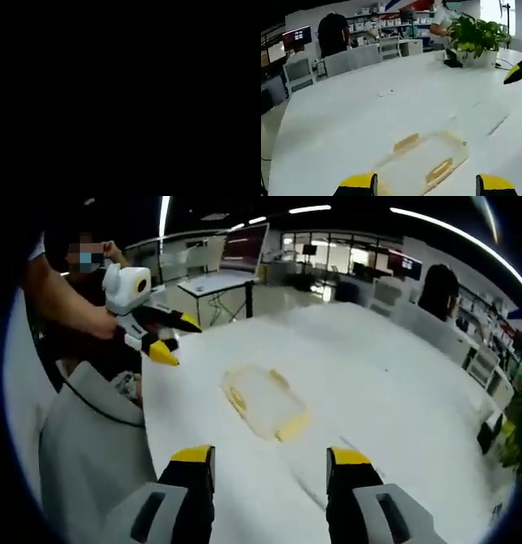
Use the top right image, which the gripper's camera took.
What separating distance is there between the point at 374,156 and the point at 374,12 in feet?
20.412

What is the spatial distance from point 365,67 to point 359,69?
0.044m

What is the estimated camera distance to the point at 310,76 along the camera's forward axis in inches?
80.56

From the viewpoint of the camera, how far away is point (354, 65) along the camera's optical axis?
1.135 meters

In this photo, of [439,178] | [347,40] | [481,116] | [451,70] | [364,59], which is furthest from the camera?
[347,40]

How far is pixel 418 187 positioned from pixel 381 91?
0.446 meters

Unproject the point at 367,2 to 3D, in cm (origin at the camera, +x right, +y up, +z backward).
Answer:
(-118.6, 380.8, -516.4)

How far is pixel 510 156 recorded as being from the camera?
0.694ft

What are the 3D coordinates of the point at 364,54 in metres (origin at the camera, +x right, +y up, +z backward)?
(-0.227, 0.341, -1.149)

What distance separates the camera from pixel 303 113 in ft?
1.867

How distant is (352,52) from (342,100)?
2.030ft

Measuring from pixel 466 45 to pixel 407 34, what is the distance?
4.162m

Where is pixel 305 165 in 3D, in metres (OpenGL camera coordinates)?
(-0.227, -0.157, -0.304)

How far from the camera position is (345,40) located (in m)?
2.397

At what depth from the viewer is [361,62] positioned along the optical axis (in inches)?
45.37

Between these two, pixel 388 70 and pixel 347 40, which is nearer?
pixel 388 70

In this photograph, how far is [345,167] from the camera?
286mm

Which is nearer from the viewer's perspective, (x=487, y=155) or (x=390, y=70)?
(x=487, y=155)

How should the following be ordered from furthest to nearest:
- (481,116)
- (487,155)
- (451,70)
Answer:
(451,70)
(481,116)
(487,155)

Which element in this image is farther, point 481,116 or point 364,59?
point 364,59

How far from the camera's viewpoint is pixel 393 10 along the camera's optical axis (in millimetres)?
5599

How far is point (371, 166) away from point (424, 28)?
606.9cm

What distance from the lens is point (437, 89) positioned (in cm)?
55.4
